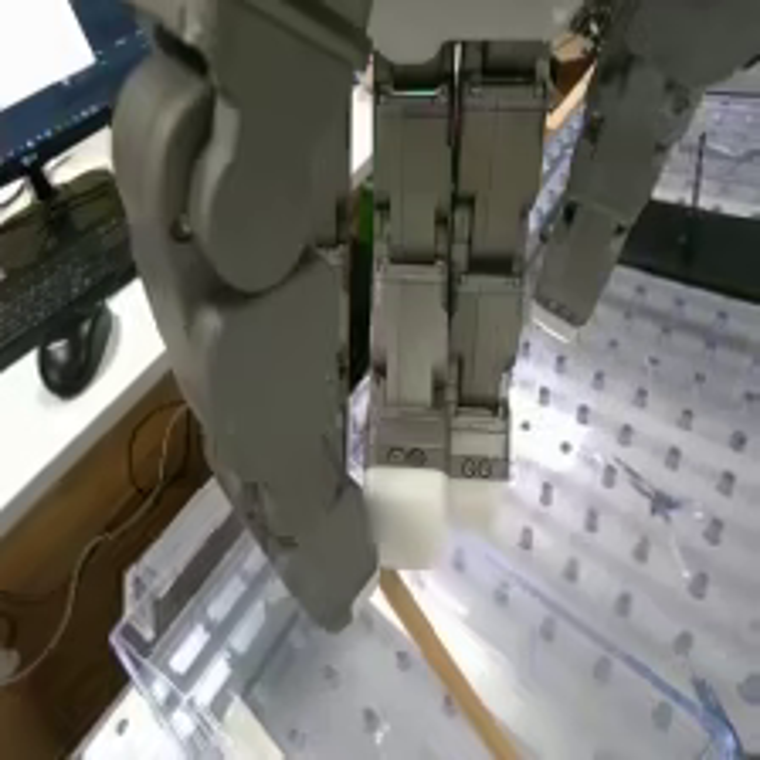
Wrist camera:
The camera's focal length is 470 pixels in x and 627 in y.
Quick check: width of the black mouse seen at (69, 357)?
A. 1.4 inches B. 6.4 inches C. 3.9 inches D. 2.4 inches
D.
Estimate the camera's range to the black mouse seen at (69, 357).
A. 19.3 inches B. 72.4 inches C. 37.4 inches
A.
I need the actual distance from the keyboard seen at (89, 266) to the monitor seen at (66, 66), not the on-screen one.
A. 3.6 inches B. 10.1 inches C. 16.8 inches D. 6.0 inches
B.
